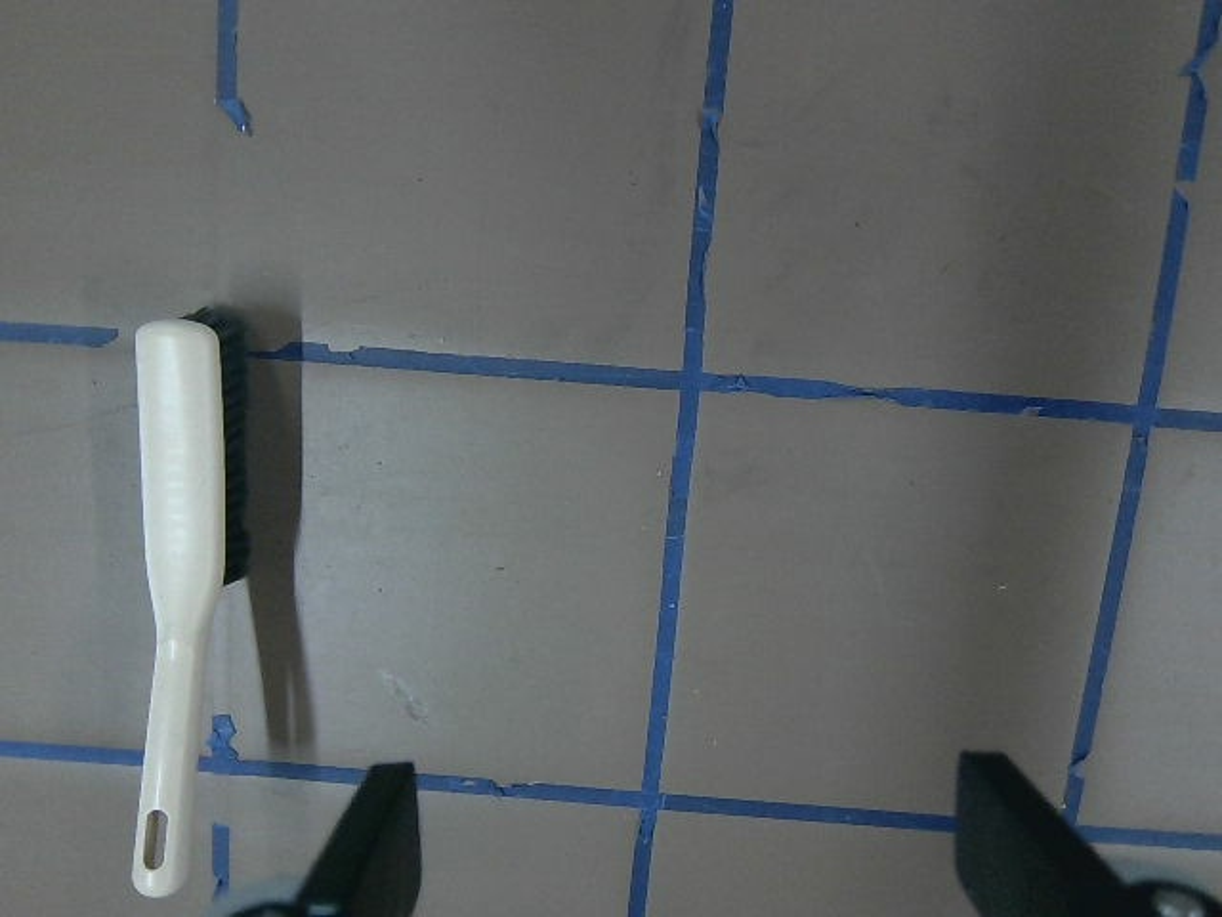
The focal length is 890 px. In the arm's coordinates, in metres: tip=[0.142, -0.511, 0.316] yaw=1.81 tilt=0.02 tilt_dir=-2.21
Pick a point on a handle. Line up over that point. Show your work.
Handle: at (176, 705)
Spot straight below the gripper: (646, 509)
Offset right in the picture ≈ -0.229 m
Offset up in the picture ≈ -0.081 m
Picture right, in the arm's axes = (cos(yaw), sin(yaw)) = (cos(1.81), sin(1.81)) = (-0.237, 0.972)
Picture up, in the arm's axes = (-sin(yaw), cos(yaw)) = (-0.972, -0.237)
Move = offset right * picture right + offset up * picture up = -0.229 * (-0.237, 0.972) + (-0.081) * (-0.972, -0.237) = (0.133, -0.203) m
New position = tip + move = (0.142, -0.511) + (0.133, -0.203) = (0.275, -0.714) m
Distance to move = sqrt(0.133^2 + (-0.203)^2) = 0.243 m
Lined up to begin with (within 0.02 m)? 0.243 >= 0.02, so no
